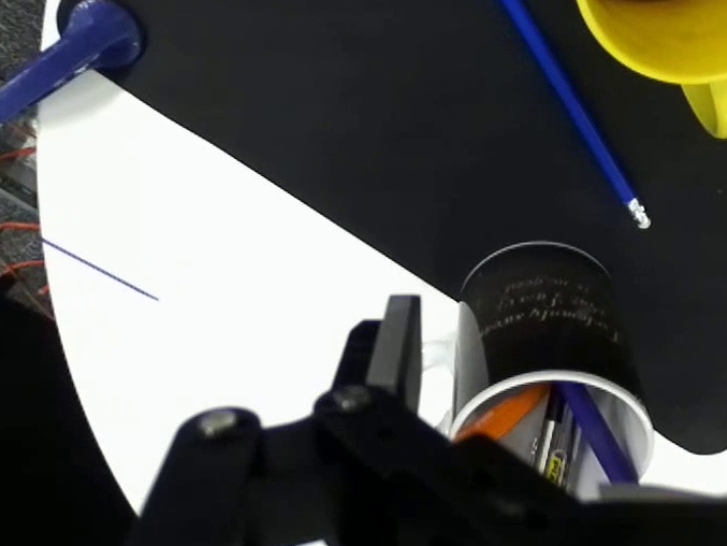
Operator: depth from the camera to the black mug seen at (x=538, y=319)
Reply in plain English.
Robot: It's 0.317m away.
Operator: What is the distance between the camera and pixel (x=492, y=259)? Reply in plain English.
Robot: It's roughly 0.377m from the lens.
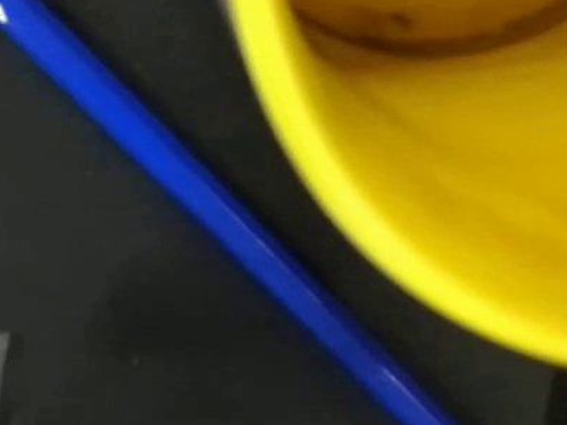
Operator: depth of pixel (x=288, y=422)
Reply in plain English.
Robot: It's 0.199m away.
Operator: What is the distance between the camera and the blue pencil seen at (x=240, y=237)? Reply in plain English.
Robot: It's roughly 0.175m from the lens.
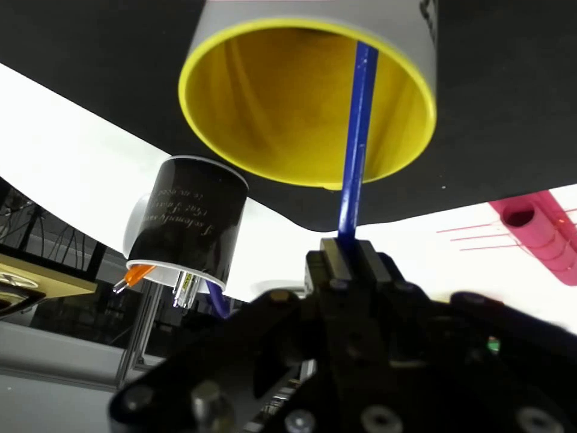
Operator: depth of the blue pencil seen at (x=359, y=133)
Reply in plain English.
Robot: It's 0.149m away.
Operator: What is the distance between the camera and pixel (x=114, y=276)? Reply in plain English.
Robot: It's roughly 4.197m from the lens.
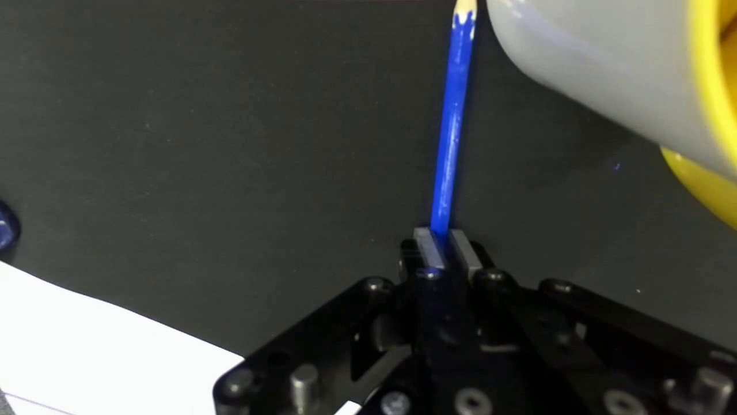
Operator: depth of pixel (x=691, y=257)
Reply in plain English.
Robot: It's 0.167m away.
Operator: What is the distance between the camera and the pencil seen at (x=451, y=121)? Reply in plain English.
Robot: It's roughly 0.143m from the lens.
